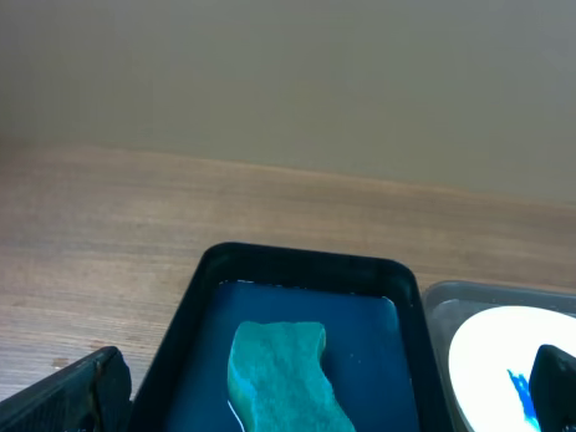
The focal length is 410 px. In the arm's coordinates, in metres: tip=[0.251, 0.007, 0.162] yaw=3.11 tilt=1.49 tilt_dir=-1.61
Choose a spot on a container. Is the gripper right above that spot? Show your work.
Container: at (212, 361)
Where the gripper would land: below the image
Offset right in the image ≈ -0.066 m
Offset up in the image ≈ 0.141 m
Image right, in the arm's axes = (cos(yaw), sin(yaw)) = (cos(3.11), sin(3.11)) = (-1.000, 0.032)
Image up, in the arm's axes = (-sin(yaw), cos(yaw)) = (-0.032, -1.000)
Move = offset right × image right + offset up × image up = -0.066 × (-1.000, 0.032) + 0.141 × (-0.032, -1.000) = (0.061, -0.143) m
New position = tip + move = (0.251, 0.007) + (0.061, -0.143) = (0.312, -0.136) m
Distance to move = √(0.061² + (-0.143)²) = 0.155 m
Lined up (within 0.02 m)? 0.155 ≥ 0.02, so no
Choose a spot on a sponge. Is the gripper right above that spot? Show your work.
Sponge: at (294, 386)
Where the gripper would land: below the image
Offset right in the image ≈ -0.004 m
Offset up in the image ≈ 0.103 m
Image right, in the arm's axes = (cos(yaw), sin(yaw)) = (cos(3.11), sin(3.11)) = (-1.000, 0.032)
Image up, in the arm's axes = (-sin(yaw), cos(yaw)) = (-0.032, -1.000)
Move = offset right × image right + offset up × image up = -0.004 × (-1.000, 0.032) + 0.103 × (-0.032, -1.000) = (0.001, -0.103) m
New position = tip + move = (0.251, 0.007) + (0.001, -0.103) = (0.252, -0.096) m
Distance to move = √(0.001² + (-0.103)²) = 0.103 m
Lined up (within 0.02 m)? 0.103 ≥ 0.02, so no
